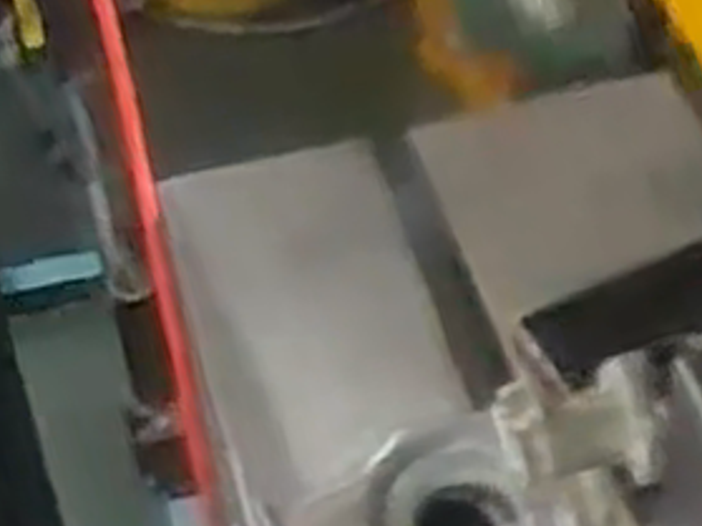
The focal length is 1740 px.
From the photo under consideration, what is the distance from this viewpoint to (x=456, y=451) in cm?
66.6

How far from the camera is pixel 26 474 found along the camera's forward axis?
5.674ft

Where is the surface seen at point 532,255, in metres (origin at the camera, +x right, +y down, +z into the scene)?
(0.087, -0.004, 0.830)

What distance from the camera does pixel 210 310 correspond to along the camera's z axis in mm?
861

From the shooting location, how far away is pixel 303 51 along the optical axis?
2886 millimetres

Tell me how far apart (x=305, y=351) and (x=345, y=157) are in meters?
0.12

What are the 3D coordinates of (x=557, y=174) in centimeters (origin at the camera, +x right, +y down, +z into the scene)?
(10.1, -4.3, 85.0)

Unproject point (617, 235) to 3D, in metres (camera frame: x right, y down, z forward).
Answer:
(0.127, -0.013, 0.828)

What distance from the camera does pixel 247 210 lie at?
880 mm

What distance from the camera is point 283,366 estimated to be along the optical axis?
2.723ft

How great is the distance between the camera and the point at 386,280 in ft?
2.82

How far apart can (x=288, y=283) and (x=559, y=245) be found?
136 millimetres

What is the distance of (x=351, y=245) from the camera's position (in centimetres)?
87.0

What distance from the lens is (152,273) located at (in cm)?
88.0
